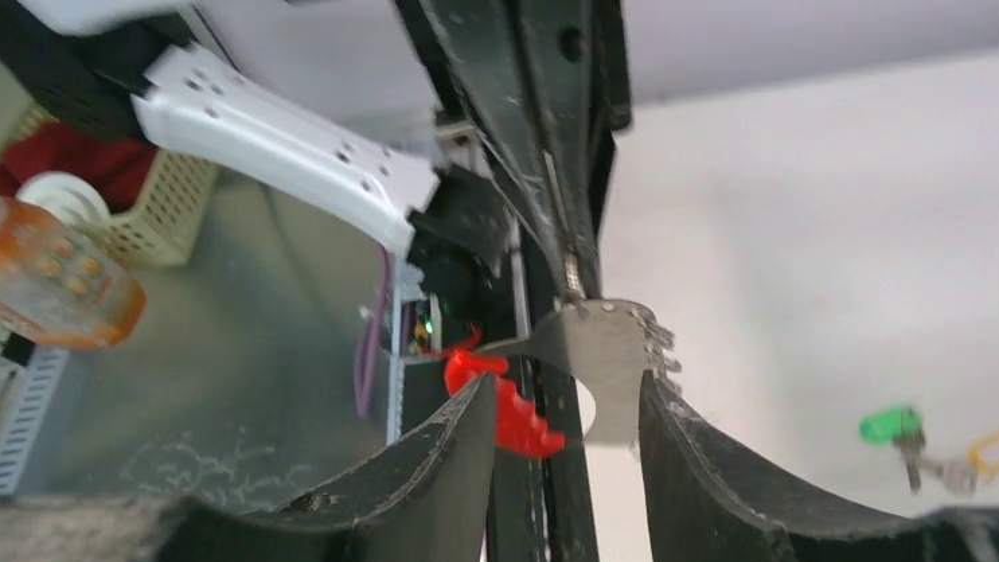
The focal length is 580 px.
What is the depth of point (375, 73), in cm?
67.7
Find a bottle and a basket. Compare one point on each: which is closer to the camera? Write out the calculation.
Bottle: at (70, 296), depth ≈ 50.6 cm
Basket: at (149, 234), depth ≈ 57.1 cm
Compare the depths: 50.6 < 57.1
Closer: bottle
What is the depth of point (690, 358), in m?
0.508
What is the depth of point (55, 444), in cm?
52.1
